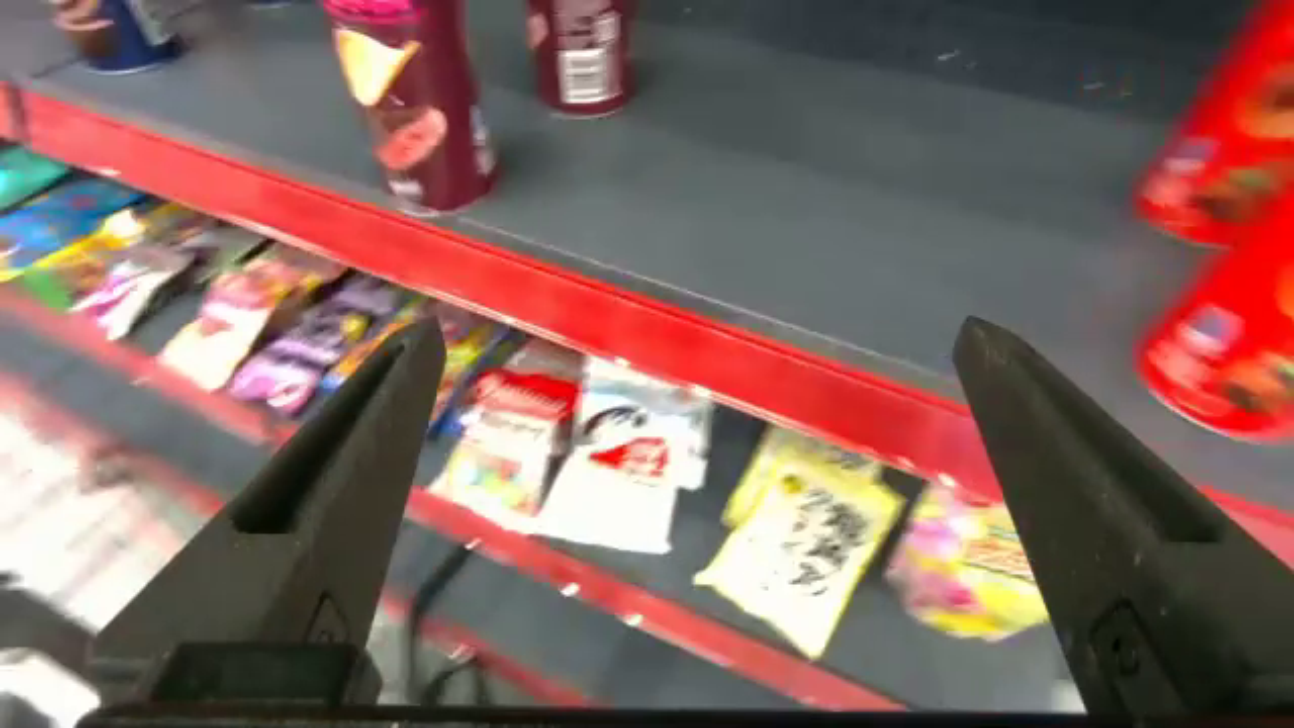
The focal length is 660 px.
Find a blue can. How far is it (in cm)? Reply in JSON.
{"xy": [124, 37], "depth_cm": 47.2}
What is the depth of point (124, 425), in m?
1.286
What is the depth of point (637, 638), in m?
1.028
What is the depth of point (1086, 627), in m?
0.086
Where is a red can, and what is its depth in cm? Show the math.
Position in the image: (577, 29)
Endpoints: (534, 58), (627, 58)
Apparent size = 627 - 534 = 93 px
True size ≈ 6.0 cm
Distance = focal length × true size / apparent size = 660 × 6.0 / 93 = 42.6 cm
